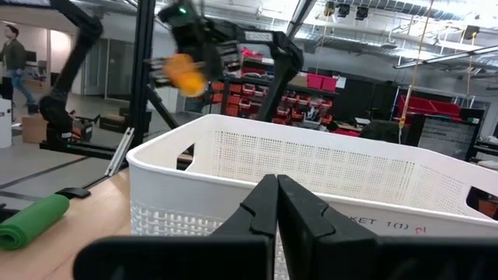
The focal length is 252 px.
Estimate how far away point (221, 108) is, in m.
2.396
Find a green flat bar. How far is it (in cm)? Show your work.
Pixel: (35, 220)
Edges: (24, 207), (41, 234)
Span in pixels = sqrt((41 - 24)^2 + (234 - 207)^2) = 32 px
Real span ≈ 4.8 cm
Distance = focal length * real span / span in pixels = 252 * 4.8 / 32 = 37.8 cm
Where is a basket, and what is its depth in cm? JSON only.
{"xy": [312, 171], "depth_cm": 41.5}
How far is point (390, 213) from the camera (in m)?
0.131
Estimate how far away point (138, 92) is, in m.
0.683
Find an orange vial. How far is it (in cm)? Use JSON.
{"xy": [185, 70], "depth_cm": 40.2}
